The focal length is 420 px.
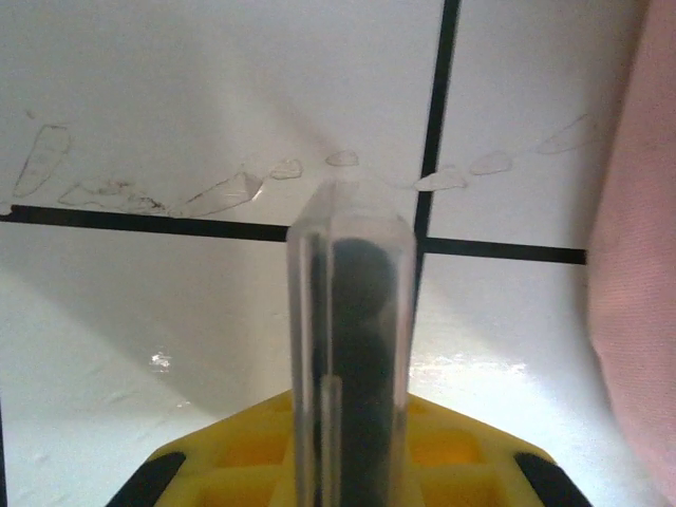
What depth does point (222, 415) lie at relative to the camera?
107 mm

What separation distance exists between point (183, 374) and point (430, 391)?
0.210 feet

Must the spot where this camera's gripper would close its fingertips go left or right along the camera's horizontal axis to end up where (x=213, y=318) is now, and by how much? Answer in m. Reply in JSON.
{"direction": "left", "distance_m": 0.031}

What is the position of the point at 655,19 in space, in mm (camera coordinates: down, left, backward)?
(-51, -69, -90)

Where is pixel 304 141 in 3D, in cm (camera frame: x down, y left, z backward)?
(-2.6, 0.7, -9.4)

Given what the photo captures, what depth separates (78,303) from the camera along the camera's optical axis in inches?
3.81

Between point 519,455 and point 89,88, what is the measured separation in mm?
106

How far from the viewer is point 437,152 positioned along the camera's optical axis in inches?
3.85

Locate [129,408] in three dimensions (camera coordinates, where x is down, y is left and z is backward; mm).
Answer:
(38, 52, -104)

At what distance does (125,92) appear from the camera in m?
0.088

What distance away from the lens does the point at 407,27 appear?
9.1 centimetres

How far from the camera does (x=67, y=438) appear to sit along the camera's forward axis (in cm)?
10.4

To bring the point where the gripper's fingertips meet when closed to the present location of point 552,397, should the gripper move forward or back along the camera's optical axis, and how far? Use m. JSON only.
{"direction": "forward", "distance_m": 0.023}

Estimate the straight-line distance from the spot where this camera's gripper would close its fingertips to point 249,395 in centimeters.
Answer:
2.7

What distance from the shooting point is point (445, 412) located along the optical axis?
78 mm

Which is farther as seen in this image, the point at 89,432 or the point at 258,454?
the point at 89,432

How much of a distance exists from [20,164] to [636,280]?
139mm

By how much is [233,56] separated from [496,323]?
90 mm

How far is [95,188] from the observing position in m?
0.092

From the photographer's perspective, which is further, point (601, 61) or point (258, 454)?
point (601, 61)

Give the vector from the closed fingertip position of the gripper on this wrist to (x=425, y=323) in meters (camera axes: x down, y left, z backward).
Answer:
(-0.017, -0.021, -0.013)

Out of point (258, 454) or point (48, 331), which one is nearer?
point (258, 454)

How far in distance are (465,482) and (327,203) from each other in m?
0.062

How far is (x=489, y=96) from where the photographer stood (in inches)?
3.79

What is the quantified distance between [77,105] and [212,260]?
0.043m
